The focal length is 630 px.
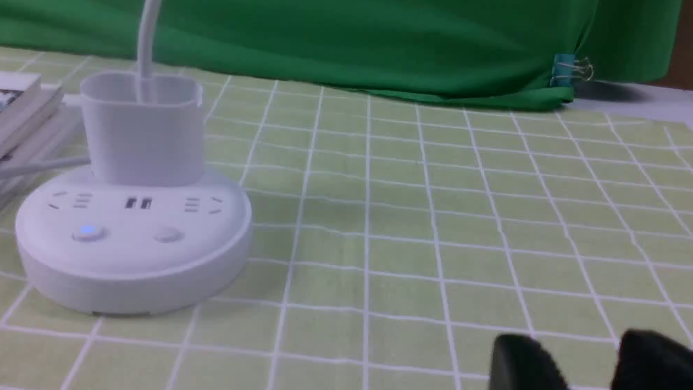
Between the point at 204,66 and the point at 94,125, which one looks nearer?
the point at 94,125

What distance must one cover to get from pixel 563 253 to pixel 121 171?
0.998 ft

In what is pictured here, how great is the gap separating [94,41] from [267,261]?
1.305 ft

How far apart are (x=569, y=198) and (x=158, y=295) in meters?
0.34

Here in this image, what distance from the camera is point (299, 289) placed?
0.38m

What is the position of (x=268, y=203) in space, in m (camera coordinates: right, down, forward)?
(-0.057, 0.006, 0.459)

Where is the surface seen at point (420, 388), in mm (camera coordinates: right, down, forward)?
(39, 101, 325)

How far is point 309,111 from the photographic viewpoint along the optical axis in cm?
61.0

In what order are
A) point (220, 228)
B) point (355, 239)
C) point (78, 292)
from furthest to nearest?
point (355, 239)
point (220, 228)
point (78, 292)

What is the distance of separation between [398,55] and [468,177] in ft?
0.63

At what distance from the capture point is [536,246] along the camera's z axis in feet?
1.48

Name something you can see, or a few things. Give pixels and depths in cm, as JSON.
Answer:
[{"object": "binder clip", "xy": [568, 69], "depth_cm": 65.8}]

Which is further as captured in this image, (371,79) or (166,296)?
(371,79)

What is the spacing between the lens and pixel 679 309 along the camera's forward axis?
1.329 ft

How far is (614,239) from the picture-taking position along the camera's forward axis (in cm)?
47.0

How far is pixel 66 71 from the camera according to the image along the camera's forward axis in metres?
0.64

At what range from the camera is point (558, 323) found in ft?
1.25

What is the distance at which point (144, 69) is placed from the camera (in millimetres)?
391
